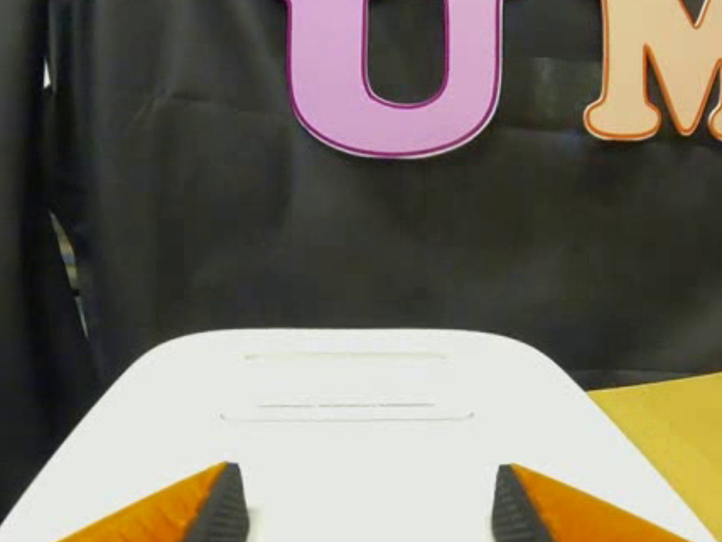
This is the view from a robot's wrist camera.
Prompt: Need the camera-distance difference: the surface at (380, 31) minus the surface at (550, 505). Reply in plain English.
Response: With the surface at (550, 505) set to zero depth, the surface at (380, 31) sits at 0.460 m.

